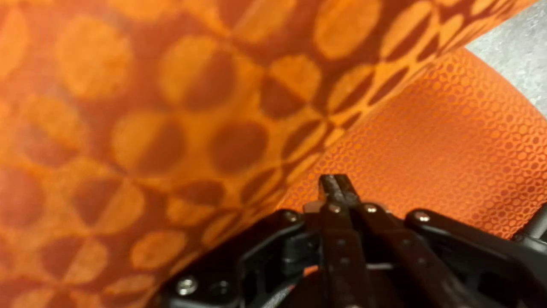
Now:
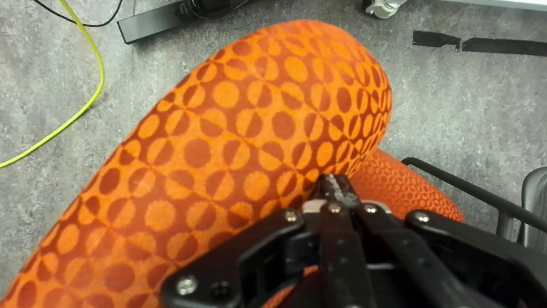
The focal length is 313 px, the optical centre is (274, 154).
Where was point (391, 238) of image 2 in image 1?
on the gripper
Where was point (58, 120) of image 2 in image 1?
out of view
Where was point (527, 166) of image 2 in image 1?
out of view
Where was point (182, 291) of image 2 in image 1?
on the gripper
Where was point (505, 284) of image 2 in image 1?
on the gripper
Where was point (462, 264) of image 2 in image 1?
on the gripper
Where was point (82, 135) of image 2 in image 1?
out of view
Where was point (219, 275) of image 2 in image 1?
on the gripper
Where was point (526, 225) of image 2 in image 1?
out of view
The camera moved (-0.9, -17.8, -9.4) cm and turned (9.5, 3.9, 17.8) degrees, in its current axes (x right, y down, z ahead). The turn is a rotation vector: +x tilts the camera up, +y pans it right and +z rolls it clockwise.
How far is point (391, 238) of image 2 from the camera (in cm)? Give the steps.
Match in image 1: it moves with the camera, so can't triangulate
Depth by eye ≈ 10.0 cm
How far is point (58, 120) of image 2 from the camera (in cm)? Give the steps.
Match in image 1: out of view, so can't triangulate
Depth by eye ≈ 100.8 cm
